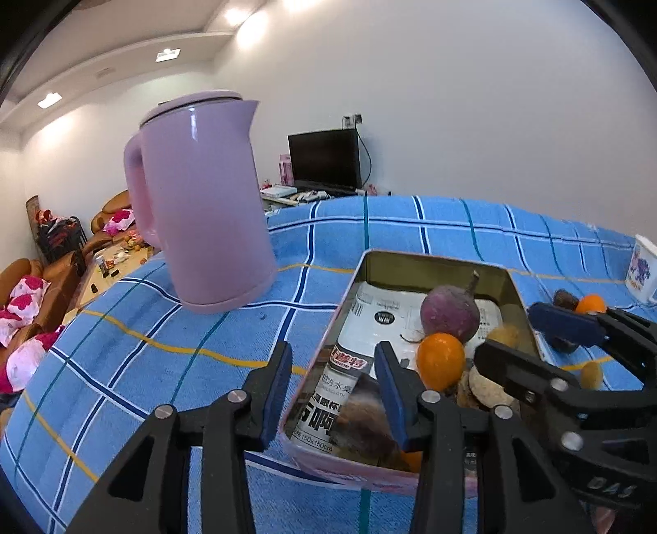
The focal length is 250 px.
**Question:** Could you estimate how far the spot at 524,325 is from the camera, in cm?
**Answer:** 15 cm.

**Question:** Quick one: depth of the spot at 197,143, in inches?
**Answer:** 7 in.

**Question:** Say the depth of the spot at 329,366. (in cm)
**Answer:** 18 cm.

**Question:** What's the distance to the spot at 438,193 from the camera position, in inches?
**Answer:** 54 in.

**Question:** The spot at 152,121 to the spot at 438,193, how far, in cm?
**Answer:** 153 cm.

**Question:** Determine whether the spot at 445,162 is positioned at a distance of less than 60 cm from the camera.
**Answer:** Nope.

